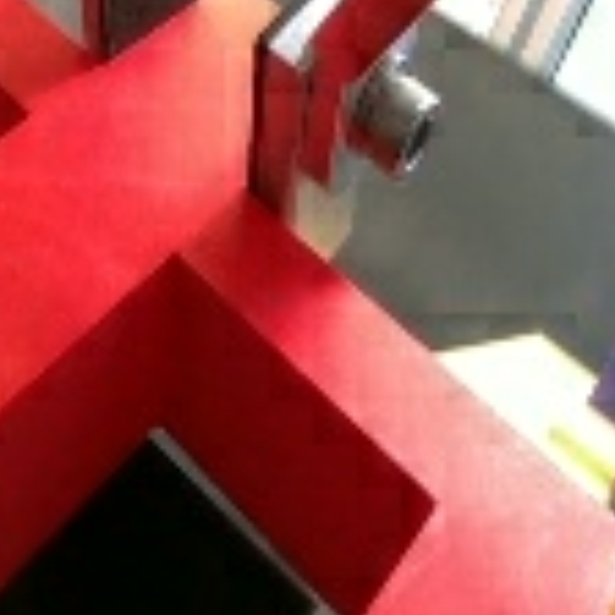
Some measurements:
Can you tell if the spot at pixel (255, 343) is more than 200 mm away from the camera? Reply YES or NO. NO
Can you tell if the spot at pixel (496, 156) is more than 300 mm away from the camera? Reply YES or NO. YES
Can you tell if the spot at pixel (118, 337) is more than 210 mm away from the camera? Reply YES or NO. NO
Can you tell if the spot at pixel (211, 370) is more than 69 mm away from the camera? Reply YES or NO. YES
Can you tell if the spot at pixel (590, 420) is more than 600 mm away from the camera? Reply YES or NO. NO
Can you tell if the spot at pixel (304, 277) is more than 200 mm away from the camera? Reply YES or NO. NO
